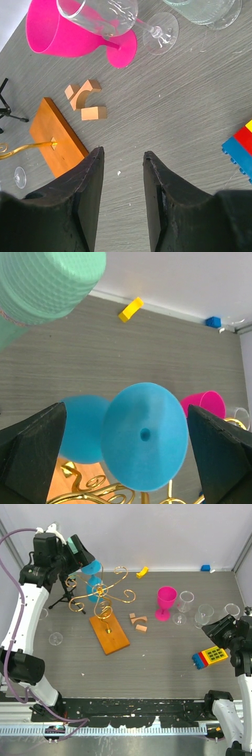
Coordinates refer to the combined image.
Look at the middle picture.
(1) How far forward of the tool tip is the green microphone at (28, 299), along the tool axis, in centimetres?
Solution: 1.9cm
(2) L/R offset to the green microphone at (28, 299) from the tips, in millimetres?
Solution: Left: 46mm
